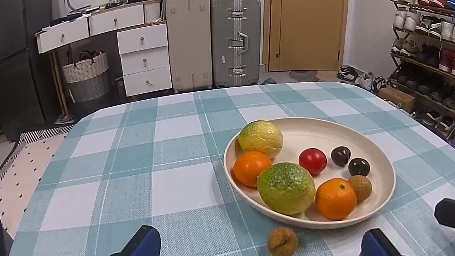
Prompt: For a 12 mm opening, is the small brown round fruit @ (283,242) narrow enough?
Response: No

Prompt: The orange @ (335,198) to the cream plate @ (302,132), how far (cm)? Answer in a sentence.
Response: A string stretched from the orange @ (335,198) to the cream plate @ (302,132) would measure 17.1 cm.

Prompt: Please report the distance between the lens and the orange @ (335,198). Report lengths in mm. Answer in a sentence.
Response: Looking through the camera, the orange @ (335,198) is about 225 mm away.

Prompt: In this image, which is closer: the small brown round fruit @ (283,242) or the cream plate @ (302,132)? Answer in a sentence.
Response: Looking at the small brown round fruit @ (283,242) and the cream plate @ (302,132), the camera sits closer to the small brown round fruit.

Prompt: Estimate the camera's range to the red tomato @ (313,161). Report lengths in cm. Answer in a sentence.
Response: Seen from the camera, the red tomato @ (313,161) lies at a depth of 28.8 cm.

